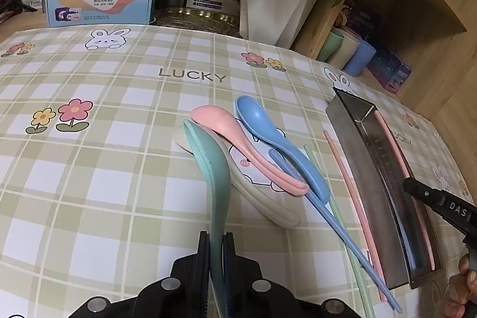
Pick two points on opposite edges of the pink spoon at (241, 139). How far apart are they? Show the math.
Actual size ≈ 13.8 cm
Edge pixels: (199, 106), (307, 191)
Apparent size = √((307 − 199)² + (191 − 106)²) = 137 px
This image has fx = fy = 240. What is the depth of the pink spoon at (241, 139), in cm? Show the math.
Depth = focal length × actual size ÷ apparent size = 240 × 13.8 ÷ 137 = 24.2 cm
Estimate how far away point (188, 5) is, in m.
0.561
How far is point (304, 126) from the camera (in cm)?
29.5
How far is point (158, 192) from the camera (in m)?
0.195
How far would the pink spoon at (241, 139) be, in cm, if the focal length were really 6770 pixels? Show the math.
Depth = focal length × actual size ÷ apparent size = 6770 × 13.8 ÷ 137 = 681.9 cm
